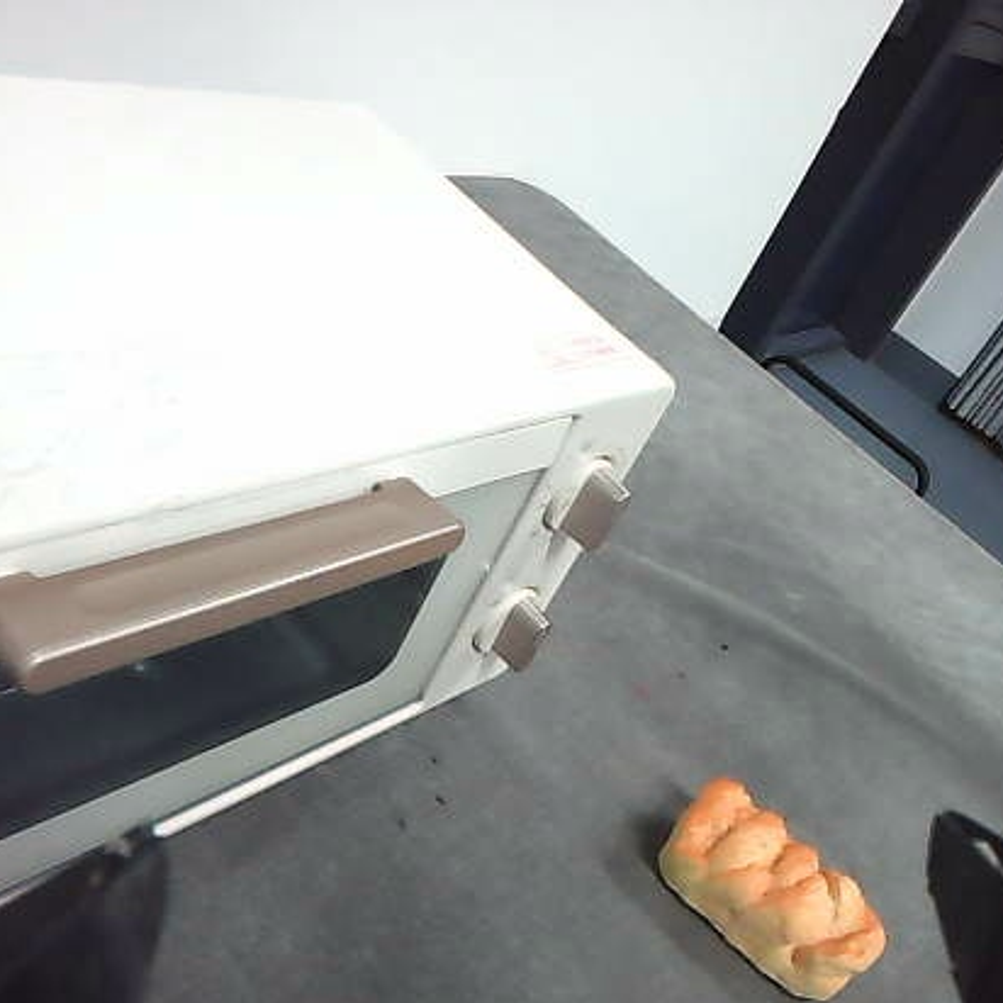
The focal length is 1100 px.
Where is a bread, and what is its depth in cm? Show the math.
Pixel: (794, 914)
Edge pixels: (680, 815), (860, 971)
Span in pixels = sqrt((860 - 680)**2 + (971 - 815)**2) = 238 px
Physical span ~ 10.1 cm
Depth = focal length * physical span / span in pixels = 1100 * 10.1 / 238 = 46.7 cm
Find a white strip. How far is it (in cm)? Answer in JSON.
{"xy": [400, 716], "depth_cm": 48.2}
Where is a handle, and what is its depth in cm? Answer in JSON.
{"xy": [54, 631], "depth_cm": 23.7}
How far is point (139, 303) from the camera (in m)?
0.318
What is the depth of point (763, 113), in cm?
140.5
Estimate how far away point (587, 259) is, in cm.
104.9
